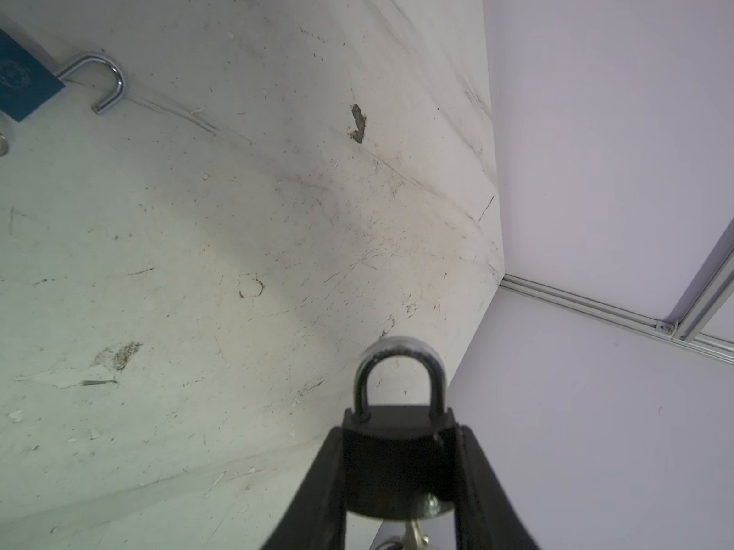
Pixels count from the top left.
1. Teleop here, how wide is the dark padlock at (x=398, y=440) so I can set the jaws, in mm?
Best guess: 32 millimetres.
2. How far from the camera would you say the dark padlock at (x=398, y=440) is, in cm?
Approximately 8.2 centimetres.
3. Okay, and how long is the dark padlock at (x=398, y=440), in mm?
47 millimetres end to end.
